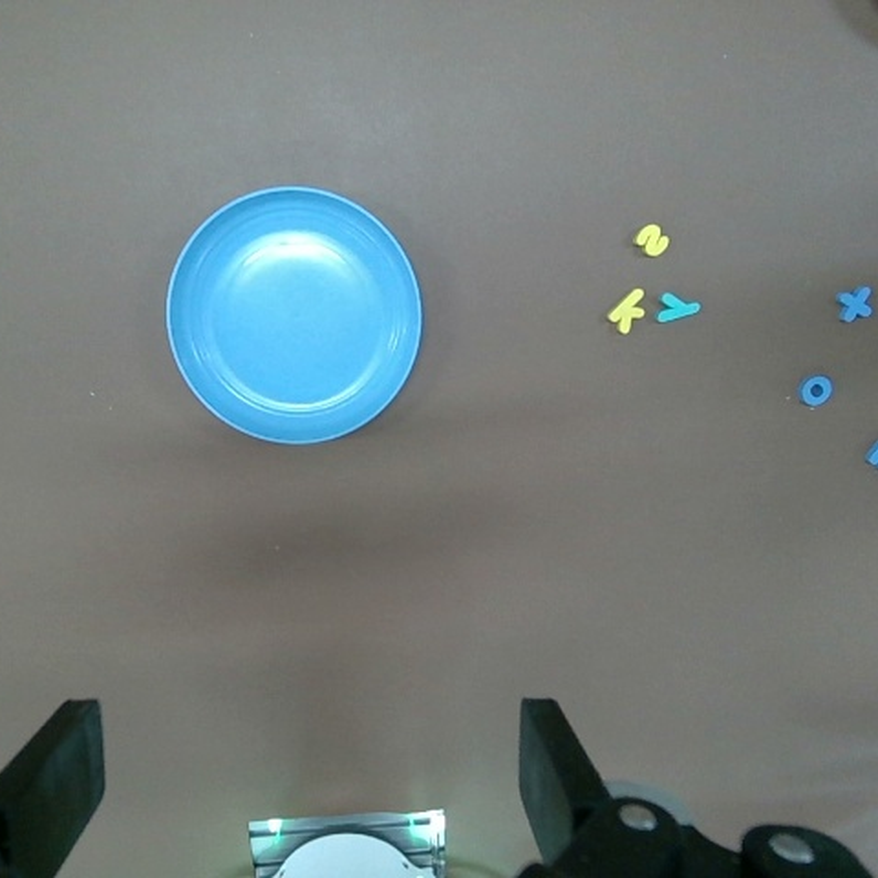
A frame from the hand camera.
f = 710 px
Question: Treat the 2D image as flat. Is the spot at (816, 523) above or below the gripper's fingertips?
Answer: above

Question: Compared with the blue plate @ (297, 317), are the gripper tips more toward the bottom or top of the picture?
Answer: bottom

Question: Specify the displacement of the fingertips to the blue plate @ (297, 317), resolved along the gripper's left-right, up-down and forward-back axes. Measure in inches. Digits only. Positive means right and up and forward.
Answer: [-1.6, 5.1, 16.5]

